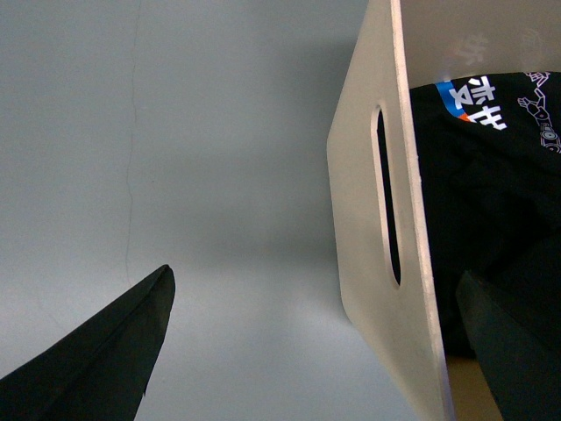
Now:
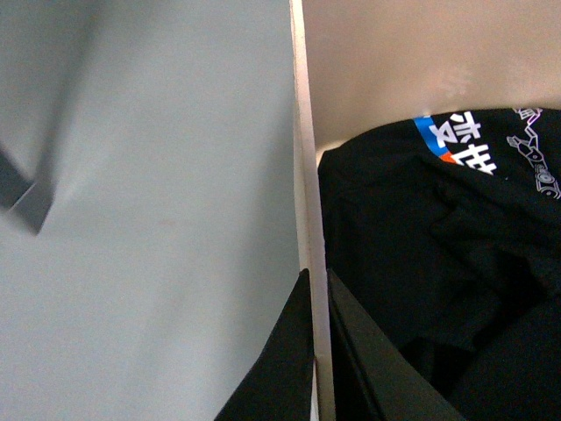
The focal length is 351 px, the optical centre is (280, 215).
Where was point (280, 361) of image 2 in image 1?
on the gripper
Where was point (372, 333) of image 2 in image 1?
on the gripper
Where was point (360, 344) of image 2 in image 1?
on the gripper
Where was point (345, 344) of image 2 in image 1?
on the gripper
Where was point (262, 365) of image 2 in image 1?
on the gripper
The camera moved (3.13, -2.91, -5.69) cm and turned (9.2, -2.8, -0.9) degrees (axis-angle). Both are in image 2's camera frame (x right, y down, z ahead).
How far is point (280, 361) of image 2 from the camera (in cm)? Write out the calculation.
Same point in image 1: it moves with the camera, so can't triangulate
Estimated depth ≈ 6.5 cm
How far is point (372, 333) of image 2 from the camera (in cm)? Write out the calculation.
Same point in image 1: it moves with the camera, so can't triangulate
Estimated depth ≈ 7.2 cm
